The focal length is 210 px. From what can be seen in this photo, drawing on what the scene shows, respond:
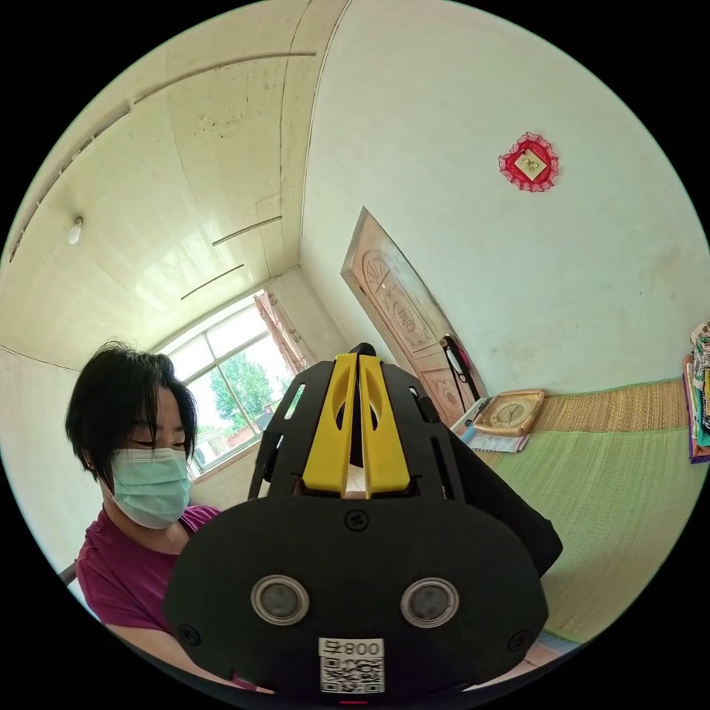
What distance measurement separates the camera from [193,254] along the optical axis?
68.75 inches

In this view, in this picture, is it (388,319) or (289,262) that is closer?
(388,319)

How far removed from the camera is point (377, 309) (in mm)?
2367

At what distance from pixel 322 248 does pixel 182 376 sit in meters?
3.414

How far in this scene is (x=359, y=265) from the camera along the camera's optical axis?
6.929 ft

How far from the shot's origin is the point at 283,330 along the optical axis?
10.620 ft

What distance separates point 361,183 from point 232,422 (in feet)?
12.825

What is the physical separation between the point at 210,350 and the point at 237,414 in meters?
1.268

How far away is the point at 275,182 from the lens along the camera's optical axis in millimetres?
1550

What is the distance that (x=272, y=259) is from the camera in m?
2.806

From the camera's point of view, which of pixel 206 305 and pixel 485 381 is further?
pixel 206 305

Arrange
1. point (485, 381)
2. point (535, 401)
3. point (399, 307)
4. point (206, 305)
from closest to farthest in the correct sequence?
point (535, 401) → point (485, 381) → point (399, 307) → point (206, 305)

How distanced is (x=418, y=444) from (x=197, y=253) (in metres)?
2.839

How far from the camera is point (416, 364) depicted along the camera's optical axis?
7.555 ft

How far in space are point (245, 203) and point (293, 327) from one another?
2.012 m

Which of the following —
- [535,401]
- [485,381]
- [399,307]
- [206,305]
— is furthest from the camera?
[206,305]

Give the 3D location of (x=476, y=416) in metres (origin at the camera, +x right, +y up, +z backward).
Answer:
(0.810, -0.382, -1.229)

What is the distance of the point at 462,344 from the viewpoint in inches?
57.31

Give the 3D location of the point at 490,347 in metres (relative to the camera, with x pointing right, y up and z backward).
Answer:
(0.906, 0.082, -1.227)

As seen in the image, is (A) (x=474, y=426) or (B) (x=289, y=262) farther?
(B) (x=289, y=262)

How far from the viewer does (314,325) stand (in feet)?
11.122

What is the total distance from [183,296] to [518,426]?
3862 millimetres

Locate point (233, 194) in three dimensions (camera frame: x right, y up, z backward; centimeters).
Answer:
(-119.3, 159.8, -139.0)
